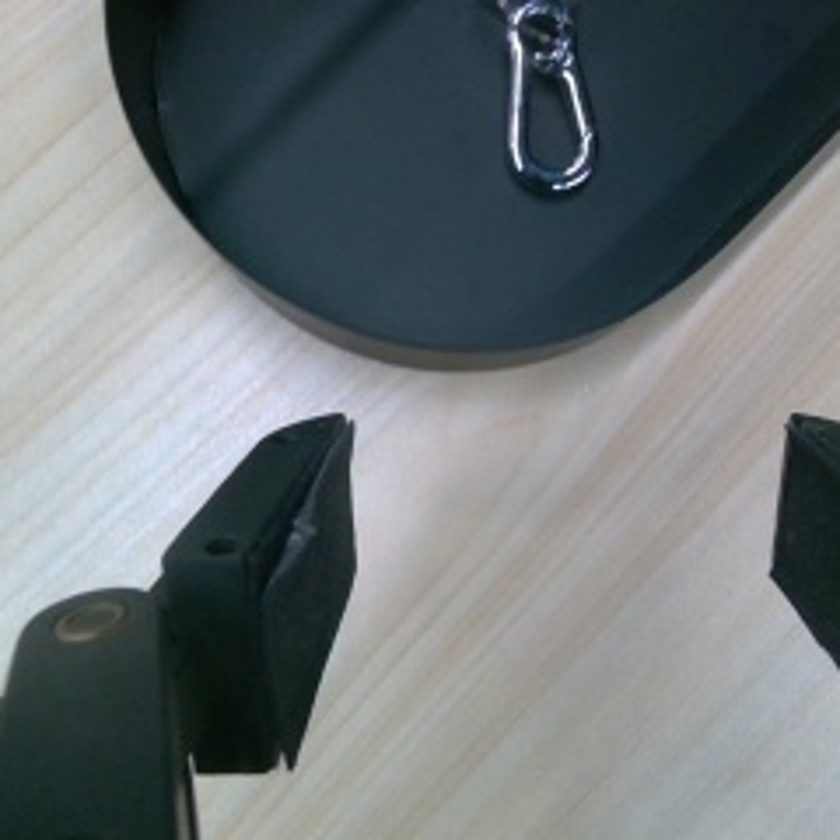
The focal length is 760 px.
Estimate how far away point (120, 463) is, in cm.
17.9
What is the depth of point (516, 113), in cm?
19.5
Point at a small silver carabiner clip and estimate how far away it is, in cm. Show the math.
Pixel: (547, 36)
Endpoints: (513, 98), (583, 95)
Span in pixels = √((583 − 513)² + (98 − 95)²) = 70 px
Real span ≈ 1.8 cm
Distance = focal length × real span / span in pixels = 760 × 1.8 / 70 = 19.5 cm
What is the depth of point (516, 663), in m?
0.19
